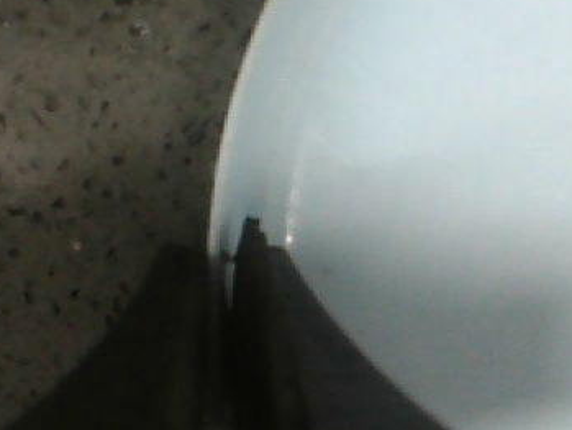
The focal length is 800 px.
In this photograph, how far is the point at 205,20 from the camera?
129 millimetres

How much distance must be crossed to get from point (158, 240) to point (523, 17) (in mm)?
73

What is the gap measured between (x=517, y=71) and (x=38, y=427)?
10.2cm

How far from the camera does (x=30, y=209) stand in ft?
0.42

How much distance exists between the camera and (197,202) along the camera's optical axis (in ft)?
0.44

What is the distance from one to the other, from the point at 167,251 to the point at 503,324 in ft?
0.21

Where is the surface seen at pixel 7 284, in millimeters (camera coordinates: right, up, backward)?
(-44, -11, -128)

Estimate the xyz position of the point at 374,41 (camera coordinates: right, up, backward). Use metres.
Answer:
(0.015, 0.029, -0.137)

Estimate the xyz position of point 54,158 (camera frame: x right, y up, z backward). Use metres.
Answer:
(-0.037, 0.009, -0.127)

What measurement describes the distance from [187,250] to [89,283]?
2.3 centimetres

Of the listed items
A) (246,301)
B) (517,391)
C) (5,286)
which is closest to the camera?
(246,301)

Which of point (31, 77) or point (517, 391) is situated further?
point (517, 391)

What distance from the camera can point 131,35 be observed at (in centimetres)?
12.7

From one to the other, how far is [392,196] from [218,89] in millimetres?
36

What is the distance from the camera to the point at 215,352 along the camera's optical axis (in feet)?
0.39

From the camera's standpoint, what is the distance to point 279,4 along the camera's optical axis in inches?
5.20

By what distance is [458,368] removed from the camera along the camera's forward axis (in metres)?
0.15

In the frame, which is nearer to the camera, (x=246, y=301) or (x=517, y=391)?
(x=246, y=301)

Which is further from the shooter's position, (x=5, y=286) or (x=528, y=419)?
(x=528, y=419)

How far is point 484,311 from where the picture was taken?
5.78 inches

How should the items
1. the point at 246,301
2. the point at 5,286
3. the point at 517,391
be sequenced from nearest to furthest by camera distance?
1. the point at 246,301
2. the point at 5,286
3. the point at 517,391

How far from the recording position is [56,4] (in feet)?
0.41

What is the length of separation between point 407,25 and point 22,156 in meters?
0.07
